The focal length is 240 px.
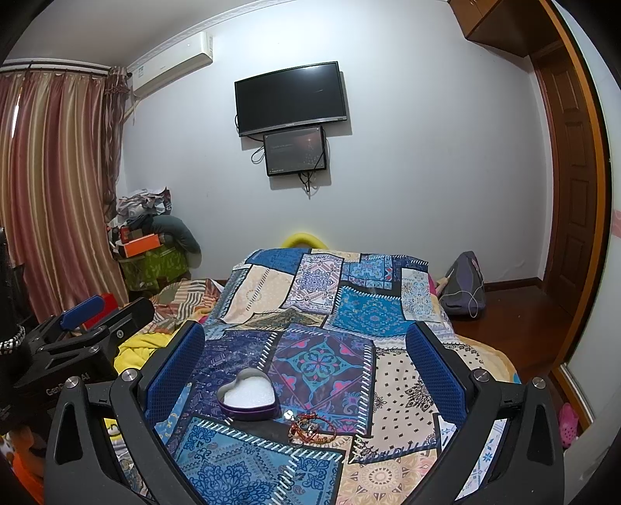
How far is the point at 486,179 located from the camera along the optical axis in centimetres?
126.6

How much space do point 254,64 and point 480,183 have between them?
184.0 cm

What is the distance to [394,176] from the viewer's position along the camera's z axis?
4.660ft

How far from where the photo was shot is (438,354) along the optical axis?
82 mm

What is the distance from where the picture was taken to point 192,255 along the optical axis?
191.0 centimetres

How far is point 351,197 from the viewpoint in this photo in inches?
60.04

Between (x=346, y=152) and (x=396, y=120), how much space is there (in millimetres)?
415

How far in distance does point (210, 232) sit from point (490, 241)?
7.161ft

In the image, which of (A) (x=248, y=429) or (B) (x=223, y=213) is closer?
(A) (x=248, y=429)

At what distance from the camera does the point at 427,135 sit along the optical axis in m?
1.276

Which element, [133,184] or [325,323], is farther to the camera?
[133,184]

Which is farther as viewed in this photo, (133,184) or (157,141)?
(133,184)

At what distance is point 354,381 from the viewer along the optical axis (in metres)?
0.374

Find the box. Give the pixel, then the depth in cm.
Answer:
(248, 397), 33.3 cm

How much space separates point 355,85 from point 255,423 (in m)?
1.737

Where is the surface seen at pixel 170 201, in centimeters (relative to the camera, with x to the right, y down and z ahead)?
(-112.6, -47.7, 178.7)

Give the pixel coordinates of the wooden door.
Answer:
[574,163]

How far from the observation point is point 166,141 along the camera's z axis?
162.5cm

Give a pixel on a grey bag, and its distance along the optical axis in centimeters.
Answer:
(464, 288), 127.2 centimeters

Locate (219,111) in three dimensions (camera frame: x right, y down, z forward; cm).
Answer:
(-62.2, -108.7, 147.9)
